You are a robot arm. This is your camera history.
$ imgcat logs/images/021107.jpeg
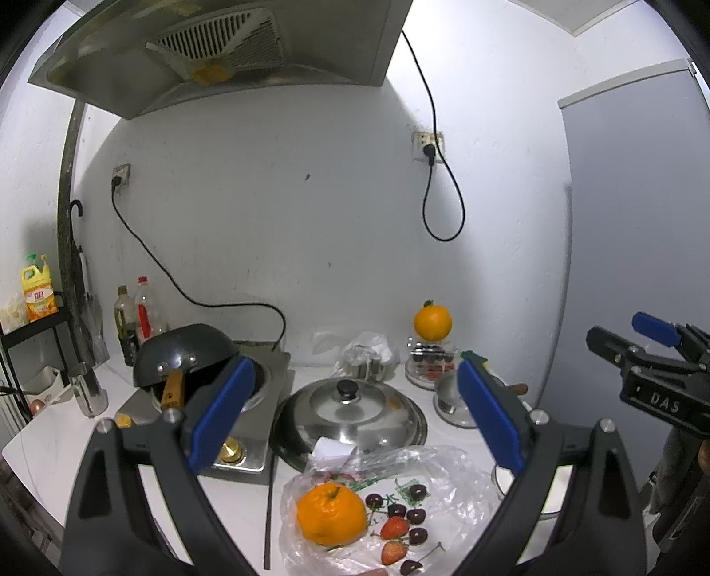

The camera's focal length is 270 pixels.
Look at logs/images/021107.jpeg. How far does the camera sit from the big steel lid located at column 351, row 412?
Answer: 468 mm
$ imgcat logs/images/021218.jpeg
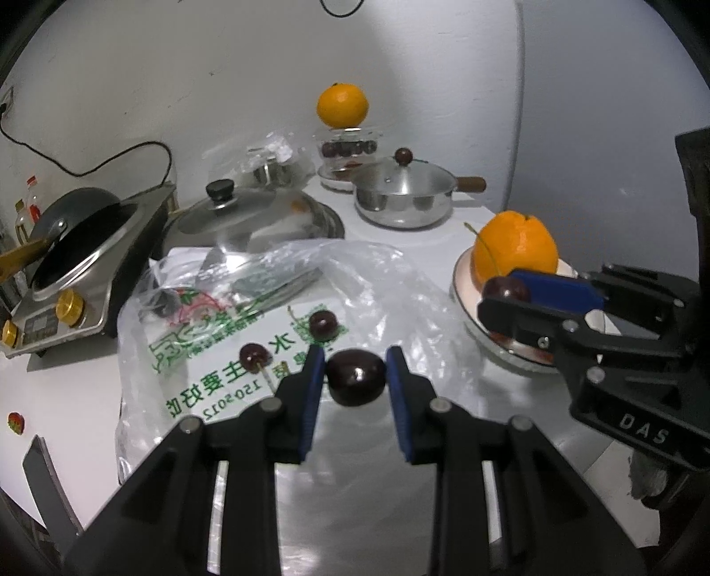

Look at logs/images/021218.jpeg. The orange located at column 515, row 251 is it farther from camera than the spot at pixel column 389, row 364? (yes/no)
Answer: Yes
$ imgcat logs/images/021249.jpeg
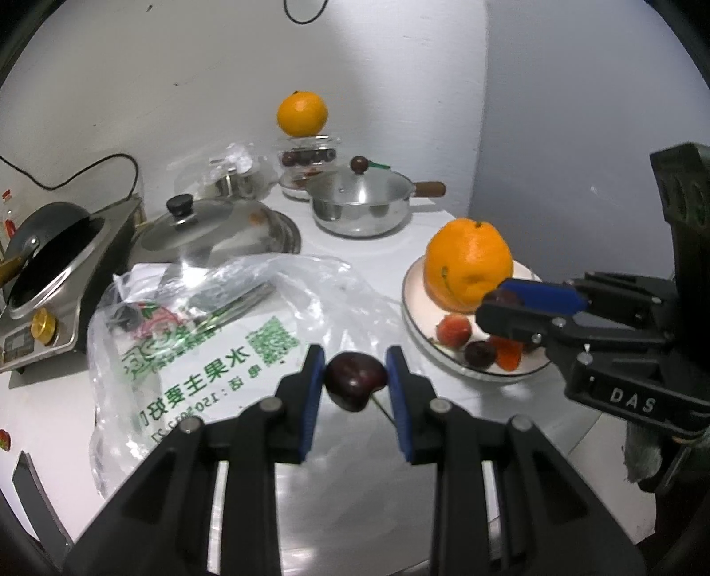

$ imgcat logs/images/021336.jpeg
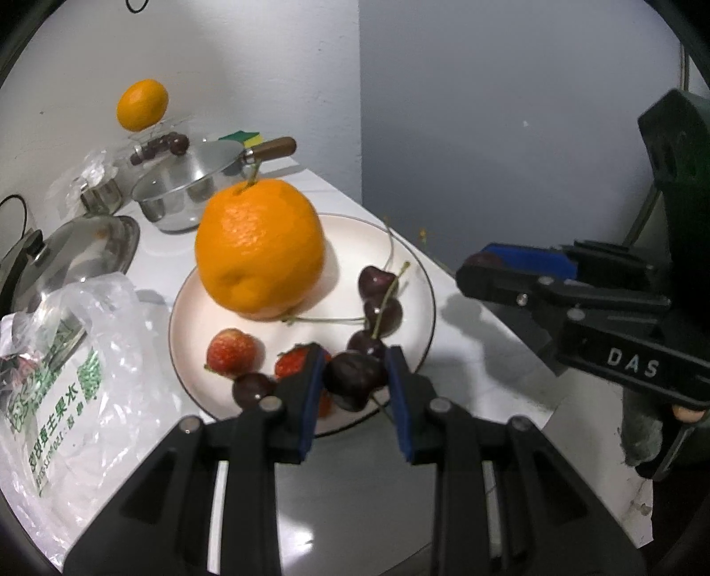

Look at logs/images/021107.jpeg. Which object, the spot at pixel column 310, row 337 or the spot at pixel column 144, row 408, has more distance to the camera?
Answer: The spot at pixel column 310, row 337
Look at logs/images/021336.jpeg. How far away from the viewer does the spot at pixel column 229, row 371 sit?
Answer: 140 mm
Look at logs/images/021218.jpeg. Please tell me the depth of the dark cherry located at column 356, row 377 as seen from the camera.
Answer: 113 mm
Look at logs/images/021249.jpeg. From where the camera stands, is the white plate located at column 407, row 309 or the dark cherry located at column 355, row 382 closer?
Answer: The dark cherry
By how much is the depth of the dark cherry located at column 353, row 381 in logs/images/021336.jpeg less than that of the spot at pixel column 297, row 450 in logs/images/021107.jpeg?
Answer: 313 mm
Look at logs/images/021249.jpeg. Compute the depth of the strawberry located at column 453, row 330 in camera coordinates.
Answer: 222 mm
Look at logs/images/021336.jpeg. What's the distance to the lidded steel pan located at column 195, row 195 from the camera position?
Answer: 254 mm
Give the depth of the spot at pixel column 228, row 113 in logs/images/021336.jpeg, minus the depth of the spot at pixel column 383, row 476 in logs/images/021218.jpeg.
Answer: 308 mm
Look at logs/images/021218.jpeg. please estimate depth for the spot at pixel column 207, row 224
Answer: 308 mm
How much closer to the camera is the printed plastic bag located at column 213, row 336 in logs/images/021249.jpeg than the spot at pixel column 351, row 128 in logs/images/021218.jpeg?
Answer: 176 mm
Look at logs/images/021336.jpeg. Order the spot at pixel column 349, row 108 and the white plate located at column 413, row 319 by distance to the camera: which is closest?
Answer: The white plate located at column 413, row 319
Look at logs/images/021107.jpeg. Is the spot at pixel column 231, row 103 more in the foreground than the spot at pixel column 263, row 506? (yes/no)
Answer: No
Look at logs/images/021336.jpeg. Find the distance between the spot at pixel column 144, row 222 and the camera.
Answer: 315 mm
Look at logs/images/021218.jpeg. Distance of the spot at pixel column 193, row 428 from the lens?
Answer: 61 mm
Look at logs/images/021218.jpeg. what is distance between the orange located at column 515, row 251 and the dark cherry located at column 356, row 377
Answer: 189 mm
